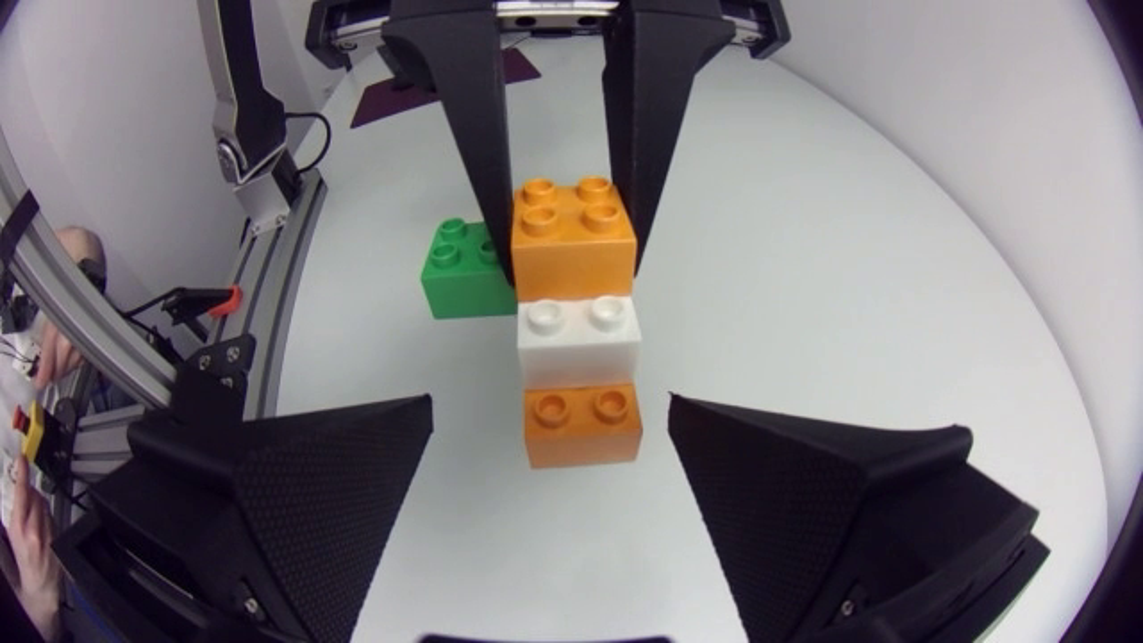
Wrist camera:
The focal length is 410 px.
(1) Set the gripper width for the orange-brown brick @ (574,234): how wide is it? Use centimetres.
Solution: 3.0 centimetres
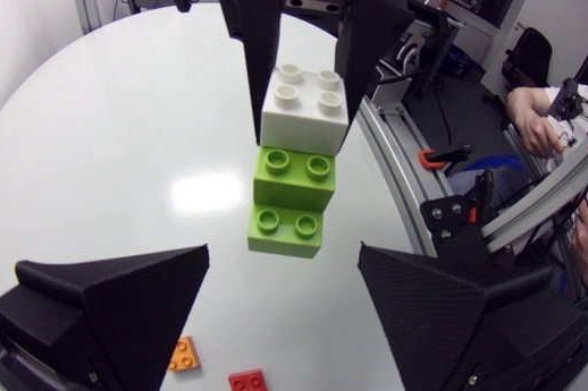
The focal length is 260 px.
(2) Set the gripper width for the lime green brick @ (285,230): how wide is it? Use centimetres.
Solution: 2.1 centimetres
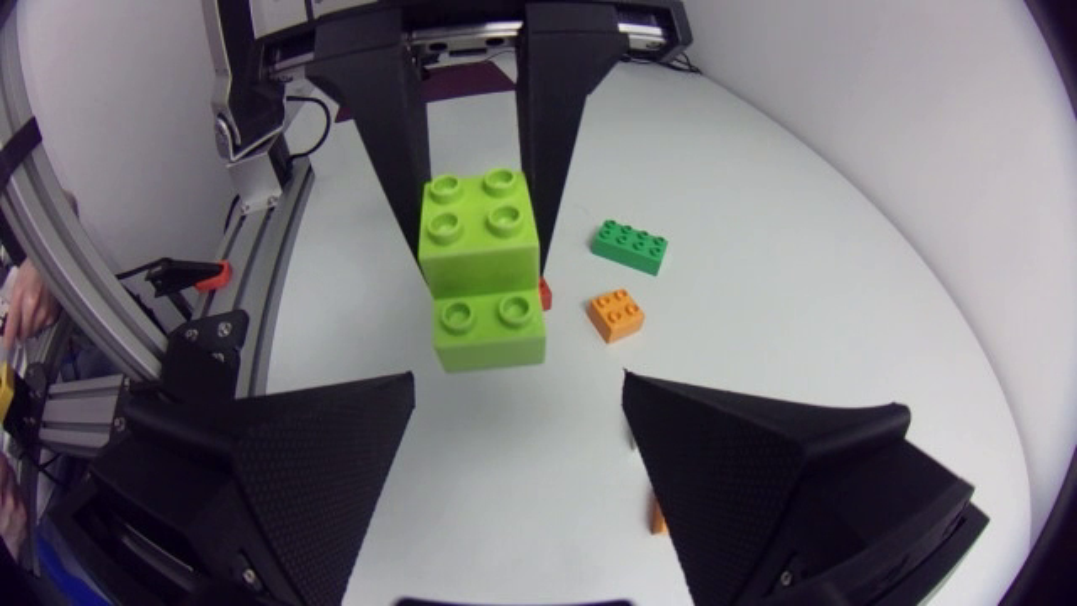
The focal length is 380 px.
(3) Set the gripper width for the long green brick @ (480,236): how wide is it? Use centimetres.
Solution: 3.0 centimetres
